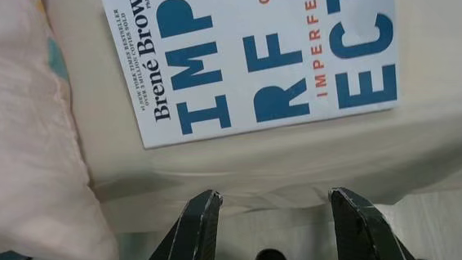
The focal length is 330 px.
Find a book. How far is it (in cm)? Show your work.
Position in the image: (232, 51)
Edge pixels: (119, 59), (397, 38)
Span in pixels = sqrt((397 - 119)^2 + (59 - 38)^2) = 279 px
Real span ≈ 20.5 cm
Depth = focal length * real span / span in pixels = 330 * 20.5 / 279 = 24.2 cm
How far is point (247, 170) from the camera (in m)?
0.285
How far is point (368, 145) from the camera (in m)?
0.265
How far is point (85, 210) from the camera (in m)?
0.241
